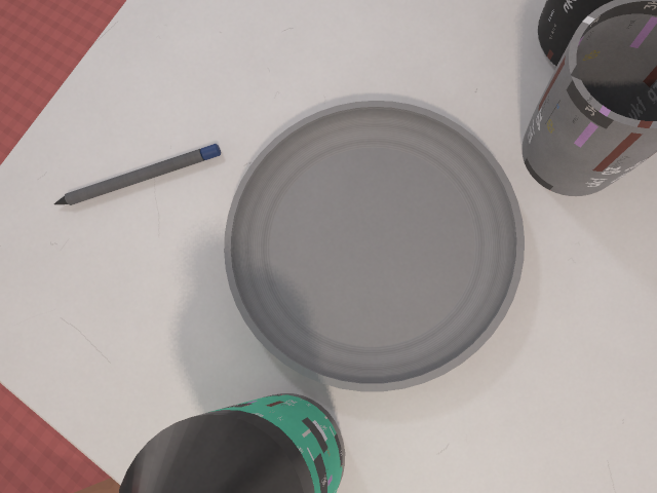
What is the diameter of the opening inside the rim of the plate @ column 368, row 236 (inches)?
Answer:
6.6 inches
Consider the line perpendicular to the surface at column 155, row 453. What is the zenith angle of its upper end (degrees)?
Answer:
58 deg
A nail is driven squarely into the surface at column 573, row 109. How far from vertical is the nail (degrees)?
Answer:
90 deg
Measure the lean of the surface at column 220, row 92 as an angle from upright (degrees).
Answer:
90 deg
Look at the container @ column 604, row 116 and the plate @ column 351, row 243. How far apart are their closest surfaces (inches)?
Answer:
0.7 inches
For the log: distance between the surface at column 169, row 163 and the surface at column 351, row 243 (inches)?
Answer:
5.3 inches
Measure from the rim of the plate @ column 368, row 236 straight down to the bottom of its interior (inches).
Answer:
0.6 inches
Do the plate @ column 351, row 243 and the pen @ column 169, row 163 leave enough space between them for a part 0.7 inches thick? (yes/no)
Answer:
Yes
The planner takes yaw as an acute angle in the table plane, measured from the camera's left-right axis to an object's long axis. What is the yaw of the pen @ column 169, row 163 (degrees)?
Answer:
16 deg
